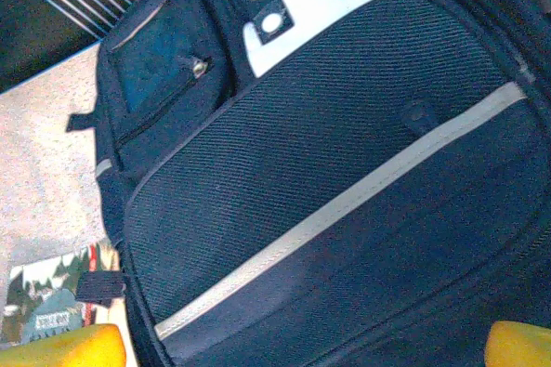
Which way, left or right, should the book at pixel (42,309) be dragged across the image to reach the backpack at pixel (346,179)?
right
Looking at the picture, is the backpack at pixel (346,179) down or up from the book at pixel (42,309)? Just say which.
up
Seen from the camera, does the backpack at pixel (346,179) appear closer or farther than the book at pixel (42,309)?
closer
